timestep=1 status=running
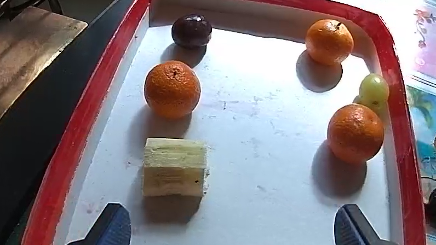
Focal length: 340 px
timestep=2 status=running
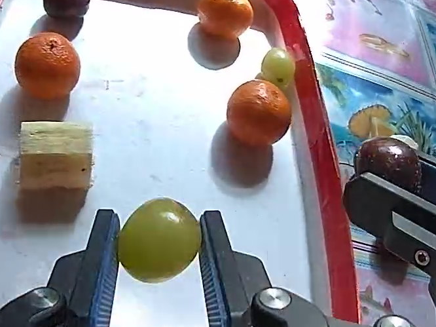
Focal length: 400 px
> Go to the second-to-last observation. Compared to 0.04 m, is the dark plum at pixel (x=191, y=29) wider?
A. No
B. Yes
A.
